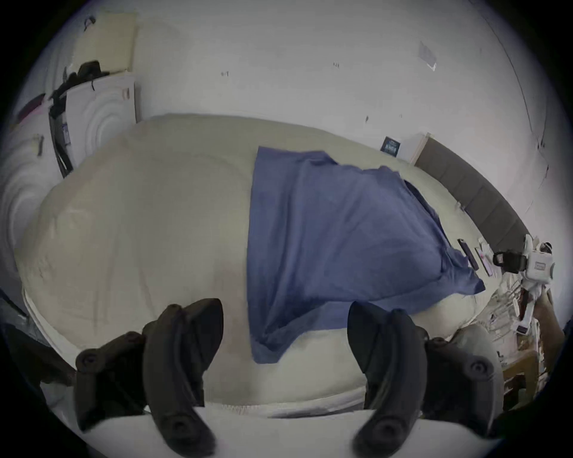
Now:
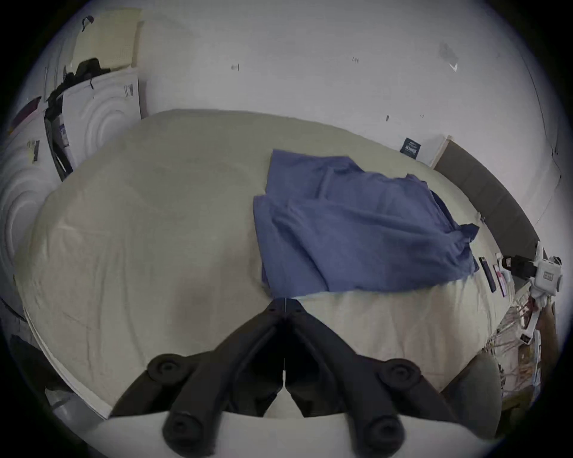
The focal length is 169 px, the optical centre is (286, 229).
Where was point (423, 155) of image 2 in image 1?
[403, 153]
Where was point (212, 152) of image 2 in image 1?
[207, 149]
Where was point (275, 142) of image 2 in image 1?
[260, 140]
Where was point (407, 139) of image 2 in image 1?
[387, 138]
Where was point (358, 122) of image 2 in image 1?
[339, 124]
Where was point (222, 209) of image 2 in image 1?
[217, 189]
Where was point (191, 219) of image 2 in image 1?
[192, 197]
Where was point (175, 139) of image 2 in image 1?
[173, 139]
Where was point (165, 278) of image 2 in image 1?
[171, 237]
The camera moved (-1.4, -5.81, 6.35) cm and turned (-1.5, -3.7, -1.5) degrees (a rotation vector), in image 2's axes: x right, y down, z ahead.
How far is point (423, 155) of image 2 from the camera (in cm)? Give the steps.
Match in image 1: (403, 153)
Lens distortion: too large to triangulate
Depth by eye ≈ 100.1 cm
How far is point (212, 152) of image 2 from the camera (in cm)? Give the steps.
Match in image 1: (207, 149)
Lens distortion: too large to triangulate
Depth by eye ≈ 36.3 cm
